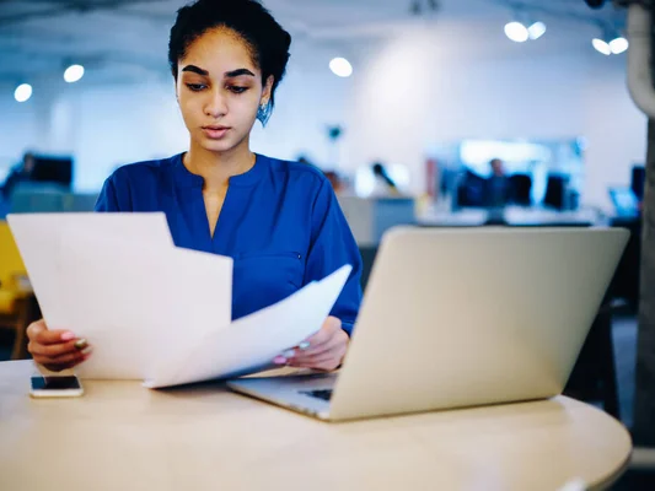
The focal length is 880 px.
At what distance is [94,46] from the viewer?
1533 centimetres

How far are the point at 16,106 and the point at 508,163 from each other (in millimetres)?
11026

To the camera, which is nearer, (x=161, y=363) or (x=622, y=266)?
(x=161, y=363)

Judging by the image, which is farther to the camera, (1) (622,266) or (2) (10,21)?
(2) (10,21)

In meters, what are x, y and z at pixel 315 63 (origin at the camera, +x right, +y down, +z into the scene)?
(-0.21, -3.14, 15.09)

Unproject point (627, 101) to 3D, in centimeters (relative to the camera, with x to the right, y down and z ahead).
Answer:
(414, -199, 1217)

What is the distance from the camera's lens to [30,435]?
3.37ft

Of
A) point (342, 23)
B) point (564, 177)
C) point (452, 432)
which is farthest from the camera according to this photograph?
point (342, 23)

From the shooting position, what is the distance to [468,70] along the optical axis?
43.7ft

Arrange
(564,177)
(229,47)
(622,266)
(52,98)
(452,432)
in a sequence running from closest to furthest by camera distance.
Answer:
(452,432) < (229,47) < (622,266) < (564,177) < (52,98)

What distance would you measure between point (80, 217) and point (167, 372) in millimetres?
258

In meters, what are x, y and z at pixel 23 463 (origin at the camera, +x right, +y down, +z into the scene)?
(-0.32, 0.23, 0.92)

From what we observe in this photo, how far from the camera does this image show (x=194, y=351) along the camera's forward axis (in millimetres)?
1139

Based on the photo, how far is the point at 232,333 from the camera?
1110 millimetres

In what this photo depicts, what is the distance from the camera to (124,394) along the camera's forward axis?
4.06 ft

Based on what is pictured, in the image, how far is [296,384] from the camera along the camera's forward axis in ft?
4.32

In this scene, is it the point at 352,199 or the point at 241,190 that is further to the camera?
the point at 352,199

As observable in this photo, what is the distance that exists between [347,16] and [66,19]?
14.4ft

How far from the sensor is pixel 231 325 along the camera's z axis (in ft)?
3.57

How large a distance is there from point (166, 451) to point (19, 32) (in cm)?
1462

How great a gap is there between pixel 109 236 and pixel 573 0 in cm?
1066

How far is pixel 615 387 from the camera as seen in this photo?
3.62 metres

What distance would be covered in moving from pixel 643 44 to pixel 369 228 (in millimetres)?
4391
